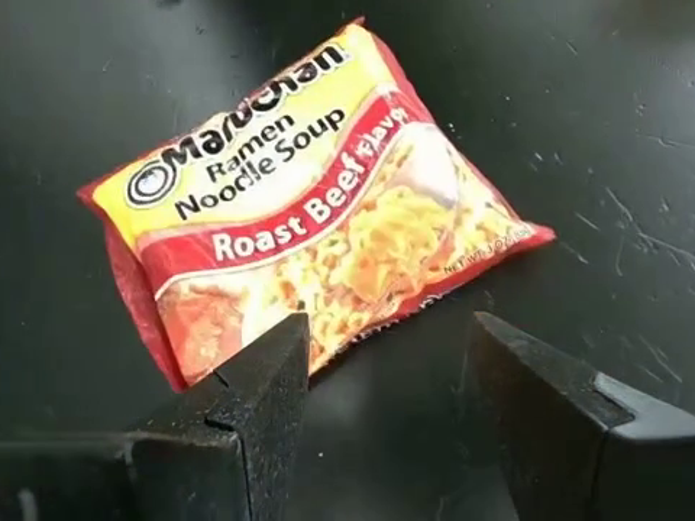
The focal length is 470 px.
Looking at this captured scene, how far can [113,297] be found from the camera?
0.20 m

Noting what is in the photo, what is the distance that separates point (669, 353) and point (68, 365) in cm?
22.4

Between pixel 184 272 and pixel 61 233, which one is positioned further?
pixel 61 233

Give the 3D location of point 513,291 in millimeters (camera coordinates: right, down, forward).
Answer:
(61, 11, 173)

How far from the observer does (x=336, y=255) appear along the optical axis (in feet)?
0.51

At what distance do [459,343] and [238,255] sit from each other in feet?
0.28

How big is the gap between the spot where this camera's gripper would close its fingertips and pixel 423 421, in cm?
6.8

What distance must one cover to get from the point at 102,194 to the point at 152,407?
0.268ft

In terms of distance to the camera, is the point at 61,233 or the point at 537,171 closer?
the point at 537,171

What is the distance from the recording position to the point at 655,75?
0.627 ft

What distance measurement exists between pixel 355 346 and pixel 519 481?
9.7 cm

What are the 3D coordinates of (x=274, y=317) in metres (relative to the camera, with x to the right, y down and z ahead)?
(-0.024, 0.018, 0.154)

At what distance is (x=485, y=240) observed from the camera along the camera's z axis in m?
0.15

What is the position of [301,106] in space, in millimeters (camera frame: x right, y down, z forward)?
(-16, -54, 167)

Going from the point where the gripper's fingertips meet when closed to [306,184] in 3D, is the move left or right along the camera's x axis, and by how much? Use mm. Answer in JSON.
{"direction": "left", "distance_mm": 26}

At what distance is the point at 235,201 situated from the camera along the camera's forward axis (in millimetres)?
164

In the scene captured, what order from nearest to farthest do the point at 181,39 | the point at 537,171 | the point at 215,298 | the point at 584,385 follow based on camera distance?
the point at 584,385
the point at 215,298
the point at 537,171
the point at 181,39

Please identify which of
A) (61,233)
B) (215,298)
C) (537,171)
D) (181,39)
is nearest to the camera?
(215,298)

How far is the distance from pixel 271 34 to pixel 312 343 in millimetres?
158

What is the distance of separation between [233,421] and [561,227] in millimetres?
154

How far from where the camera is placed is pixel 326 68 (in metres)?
0.17

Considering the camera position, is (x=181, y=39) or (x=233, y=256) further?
(x=181, y=39)

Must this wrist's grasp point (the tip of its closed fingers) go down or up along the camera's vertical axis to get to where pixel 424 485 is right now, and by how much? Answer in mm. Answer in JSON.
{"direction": "down", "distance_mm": 57}

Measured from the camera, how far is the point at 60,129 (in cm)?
22.9

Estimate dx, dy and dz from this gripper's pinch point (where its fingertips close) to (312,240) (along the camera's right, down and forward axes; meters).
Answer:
(-0.024, -0.024, 0.048)

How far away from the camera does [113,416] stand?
0.18 meters

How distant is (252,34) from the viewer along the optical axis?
22.9cm
